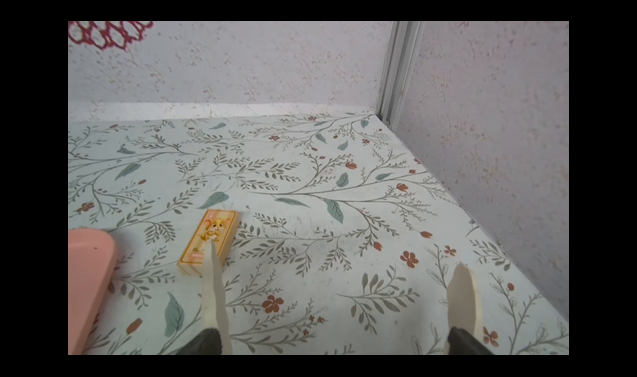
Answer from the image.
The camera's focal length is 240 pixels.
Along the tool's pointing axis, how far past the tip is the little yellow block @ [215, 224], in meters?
About 0.123 m.
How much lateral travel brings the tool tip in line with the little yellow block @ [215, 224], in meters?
Left by 0.105 m.
